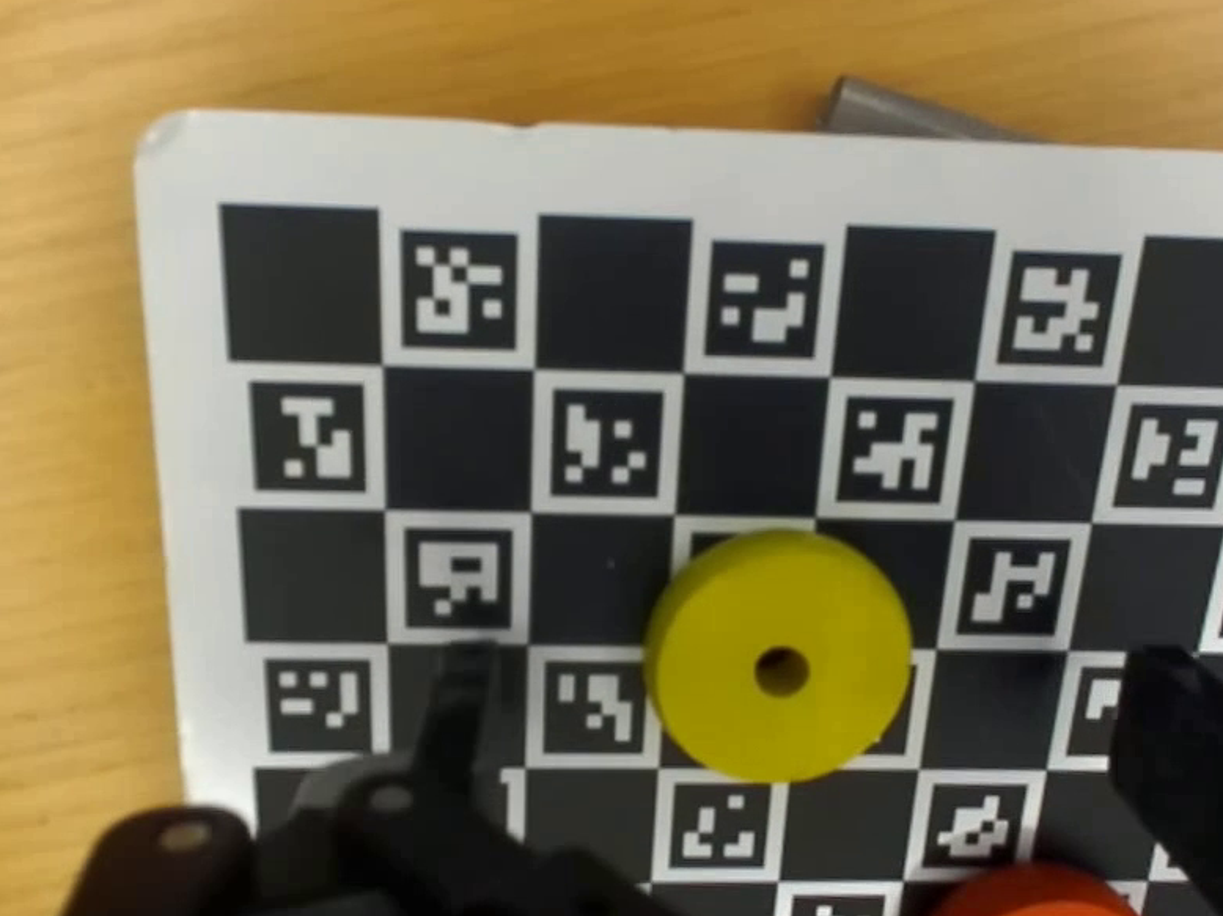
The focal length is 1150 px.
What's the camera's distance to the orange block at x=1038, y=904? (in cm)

17.2 centimetres.

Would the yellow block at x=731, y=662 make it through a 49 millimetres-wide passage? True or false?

True.

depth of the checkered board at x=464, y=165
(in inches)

5.7 inches.

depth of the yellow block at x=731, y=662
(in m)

0.157 metres.

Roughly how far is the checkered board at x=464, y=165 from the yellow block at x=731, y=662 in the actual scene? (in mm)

74 millimetres.

